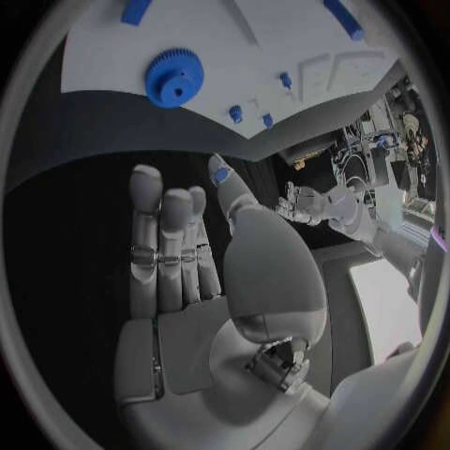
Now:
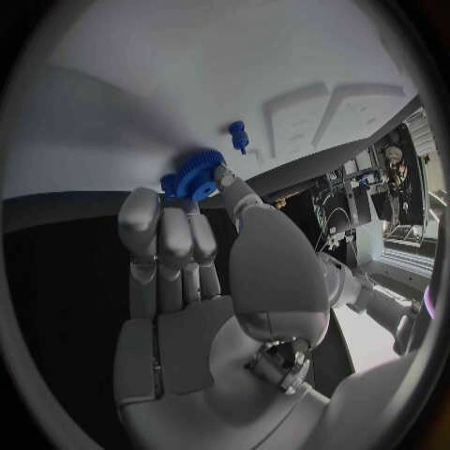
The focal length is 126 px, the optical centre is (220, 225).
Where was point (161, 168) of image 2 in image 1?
[235, 99]
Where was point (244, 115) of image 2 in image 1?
[288, 70]
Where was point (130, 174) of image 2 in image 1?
[216, 100]
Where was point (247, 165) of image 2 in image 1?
[282, 106]
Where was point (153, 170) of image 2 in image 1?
[230, 99]
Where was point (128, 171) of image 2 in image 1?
[217, 96]
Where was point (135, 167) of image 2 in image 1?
[223, 94]
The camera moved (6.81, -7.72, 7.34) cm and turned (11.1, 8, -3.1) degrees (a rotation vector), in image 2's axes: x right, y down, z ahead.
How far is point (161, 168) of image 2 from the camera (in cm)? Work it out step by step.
In image 1: (235, 99)
Lens distortion: too large to triangulate
Depth by eye ≈ 11.8 cm
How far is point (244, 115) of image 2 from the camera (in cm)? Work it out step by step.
In image 1: (288, 70)
Lens distortion: too large to triangulate
Depth by eye ≈ 8.3 cm
